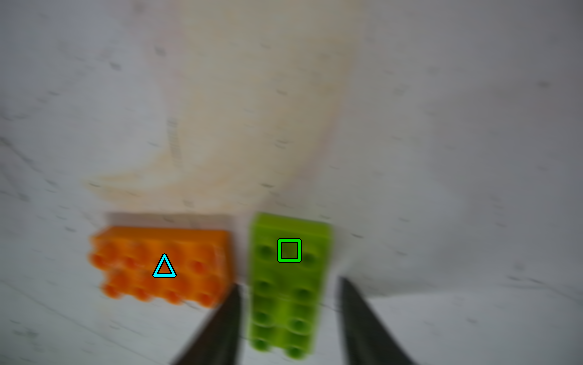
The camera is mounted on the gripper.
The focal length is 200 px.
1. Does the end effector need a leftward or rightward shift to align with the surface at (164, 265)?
I'd say left.
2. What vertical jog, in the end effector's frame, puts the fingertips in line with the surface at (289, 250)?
About 2.9cm up.
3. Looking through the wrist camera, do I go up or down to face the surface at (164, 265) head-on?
Up, in the camera frame.
